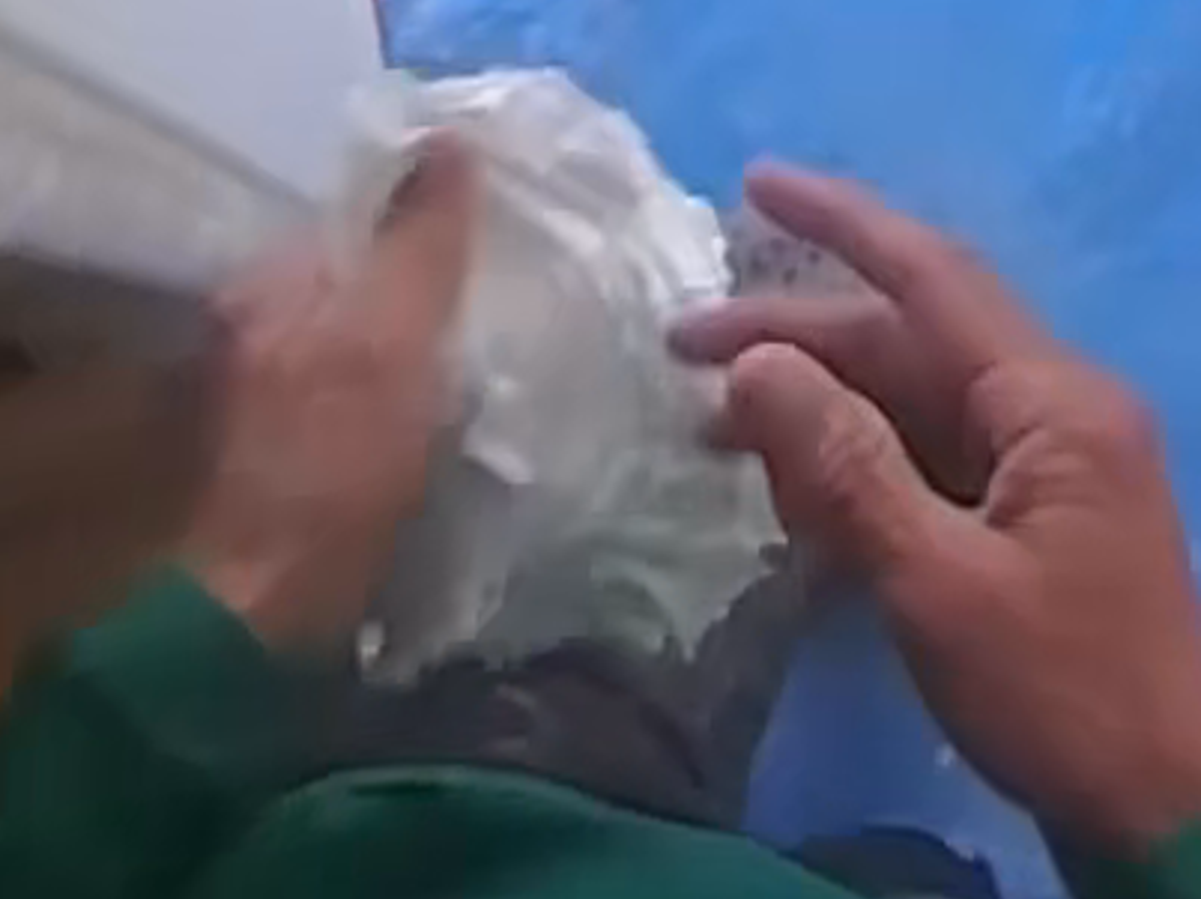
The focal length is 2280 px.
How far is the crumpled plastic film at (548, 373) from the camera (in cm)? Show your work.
Edges: (552, 68), (552, 650)
Physical size ≈ 15.1 cm
Size in pixels = 650 − 68 = 582 px
Distance from the camera = focal length × physical size / size in pixels = 2280 × 15.1 / 582 = 59.2 cm
